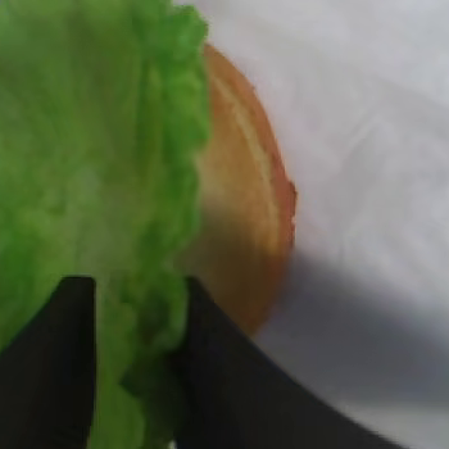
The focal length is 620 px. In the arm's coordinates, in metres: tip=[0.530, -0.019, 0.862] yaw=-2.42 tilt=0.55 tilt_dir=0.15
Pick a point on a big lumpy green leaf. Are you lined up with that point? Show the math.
Big lumpy green leaf: pixel (57, 164)
Going straight down, the gripper lands at: (133, 309)
Gap right in the image ≈ -0.026 m
Gap up in the image ≈ 0.026 m
Image right, in the arm's axes = (cos(yaw), sin(yaw)) = (cos(-2.42), sin(-2.42)) = (-0.751, -0.661)
Image up, in the arm's axes = (-sin(yaw), cos(yaw)) = (0.661, -0.751)
Move = gap right * image right + gap up * image up = -0.026 * (-0.751, -0.661) + 0.026 * (0.661, -0.751) = (0.037, -0.002) m
New position = tip + move = (0.530, -0.019) + (0.037, -0.002) = (0.567, -0.021) m
Distance to move = sqrt(0.037^2 + (-0.002)^2) = 0.037 m
Lined up (within 0.02 m)? 0.037 >= 0.02, so no
